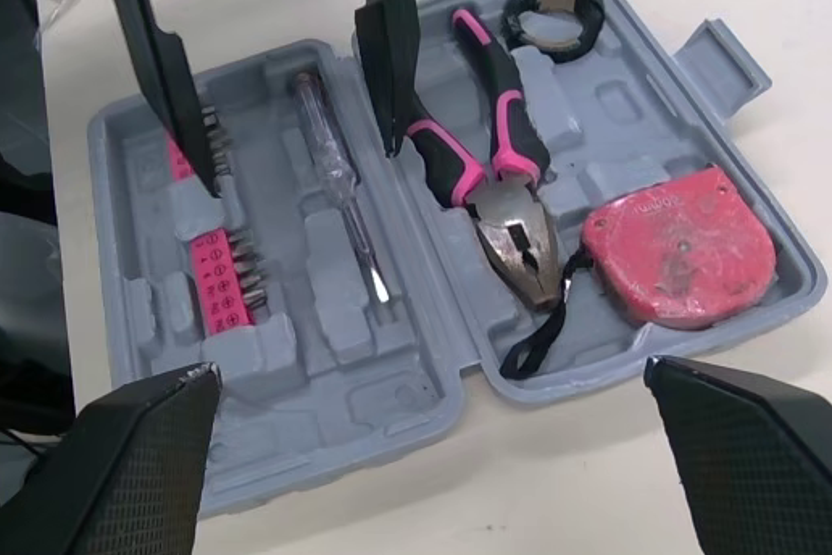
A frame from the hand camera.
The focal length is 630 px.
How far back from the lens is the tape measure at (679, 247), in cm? That's 21.8 centimeters.
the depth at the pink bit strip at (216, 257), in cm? I'd say 25.0 centimeters.
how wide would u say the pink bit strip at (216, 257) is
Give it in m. 0.017 meters, roughly.
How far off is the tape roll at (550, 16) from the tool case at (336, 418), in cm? Best guess: 21.3 centimeters.
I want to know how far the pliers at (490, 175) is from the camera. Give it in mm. 256 millimeters from the camera.
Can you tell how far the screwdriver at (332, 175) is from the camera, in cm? About 26.1 centimeters.
